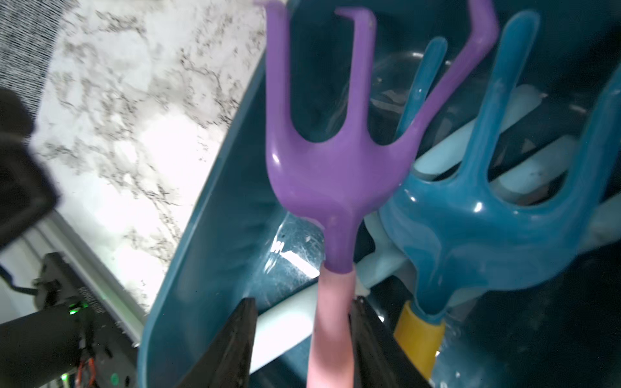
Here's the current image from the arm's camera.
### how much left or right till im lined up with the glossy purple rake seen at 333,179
About 1.1 cm right, I think.

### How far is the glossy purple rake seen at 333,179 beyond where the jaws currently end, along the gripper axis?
1.2 cm ahead.

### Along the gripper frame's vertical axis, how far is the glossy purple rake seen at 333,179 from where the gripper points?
It's 5.4 cm up in the gripper's frame.

